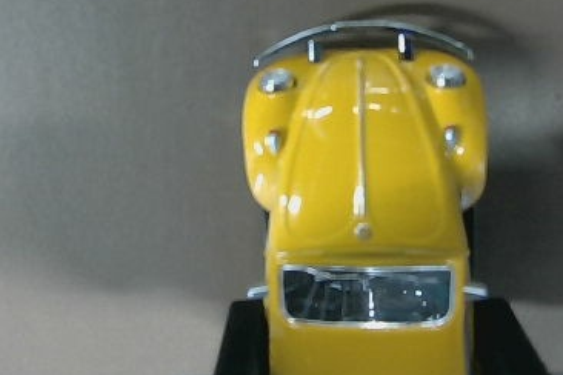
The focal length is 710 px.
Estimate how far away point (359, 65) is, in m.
0.133
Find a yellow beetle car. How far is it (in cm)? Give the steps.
Location: (363, 122)
Edges: (268, 238), (465, 238)
Apparent size = 465 - 268 = 197 px
Real size ≈ 3.5 cm
Depth = focal length * real size / apparent size = 710 * 3.5 / 197 = 12.6 cm
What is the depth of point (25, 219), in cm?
17.1
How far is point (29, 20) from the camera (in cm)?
16.1
